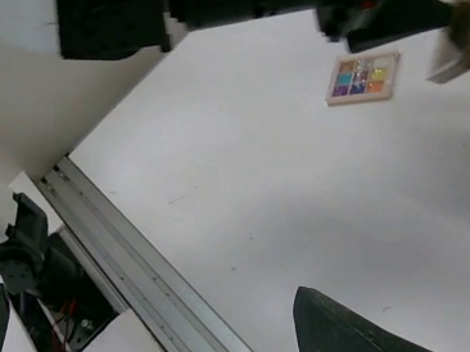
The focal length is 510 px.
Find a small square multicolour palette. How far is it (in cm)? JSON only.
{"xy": [364, 77], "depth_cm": 57.6}
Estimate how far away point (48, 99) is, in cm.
82.3
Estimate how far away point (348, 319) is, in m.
0.114
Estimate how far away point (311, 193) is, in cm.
53.4
